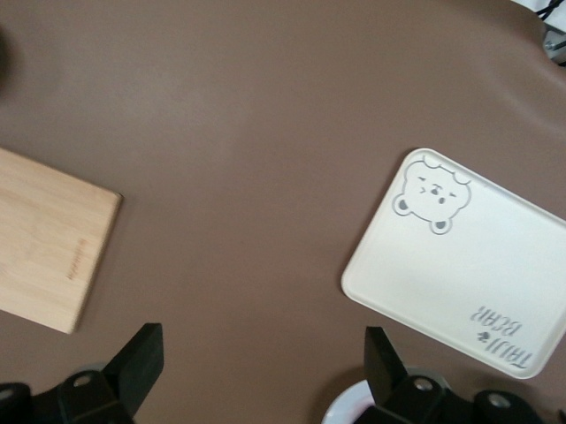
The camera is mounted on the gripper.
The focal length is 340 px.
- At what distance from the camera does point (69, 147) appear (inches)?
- Somewhere near 20.5 in.
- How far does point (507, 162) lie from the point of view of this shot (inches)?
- Somewhere near 21.6 in.
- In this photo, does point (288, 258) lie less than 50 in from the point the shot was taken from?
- yes
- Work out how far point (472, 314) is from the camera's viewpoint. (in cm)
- I'd estimate 57.3 cm.
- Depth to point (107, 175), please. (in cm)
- I'd estimate 52.8 cm.
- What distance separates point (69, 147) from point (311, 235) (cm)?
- 39.8 cm or so.
